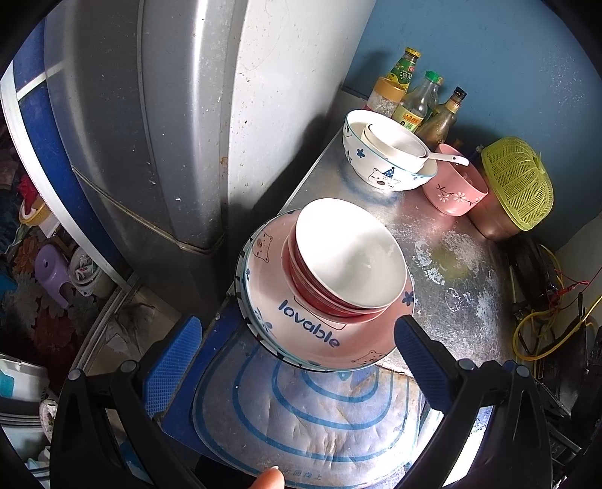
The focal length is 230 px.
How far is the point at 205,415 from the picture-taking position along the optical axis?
17.9 centimetres

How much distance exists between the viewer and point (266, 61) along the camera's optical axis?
0.166 m

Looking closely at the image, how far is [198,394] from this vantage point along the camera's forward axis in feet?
0.620

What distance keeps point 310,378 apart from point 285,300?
0.097 meters

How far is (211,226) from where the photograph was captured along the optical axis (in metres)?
0.267

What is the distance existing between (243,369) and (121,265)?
2.961 feet

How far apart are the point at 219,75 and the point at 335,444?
1.236 feet

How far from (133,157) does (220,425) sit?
0.297m

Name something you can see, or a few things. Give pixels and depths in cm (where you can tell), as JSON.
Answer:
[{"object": "pink flowered bowl", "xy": [455, 192], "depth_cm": 38.1}, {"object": "top pink plate", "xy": [327, 331], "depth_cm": 22.2}, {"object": "grey fridge", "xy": [169, 113], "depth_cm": 13.3}, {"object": "white bear bowl", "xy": [380, 173], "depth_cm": 34.3}, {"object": "yellow-green mesh basket", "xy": [516, 181]}]

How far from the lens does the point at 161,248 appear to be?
0.351 metres

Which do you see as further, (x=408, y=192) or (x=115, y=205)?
(x=408, y=192)

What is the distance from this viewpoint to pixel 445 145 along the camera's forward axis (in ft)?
1.372

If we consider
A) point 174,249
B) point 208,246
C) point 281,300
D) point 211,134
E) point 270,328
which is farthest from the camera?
point 174,249

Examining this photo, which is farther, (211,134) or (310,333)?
(310,333)

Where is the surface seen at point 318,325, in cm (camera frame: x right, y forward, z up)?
(1.8, 22.3, -7.6)

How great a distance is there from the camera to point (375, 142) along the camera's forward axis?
338mm

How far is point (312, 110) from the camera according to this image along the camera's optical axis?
39.7cm

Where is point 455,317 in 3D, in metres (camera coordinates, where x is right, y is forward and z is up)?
(0.264, 0.316, -0.113)
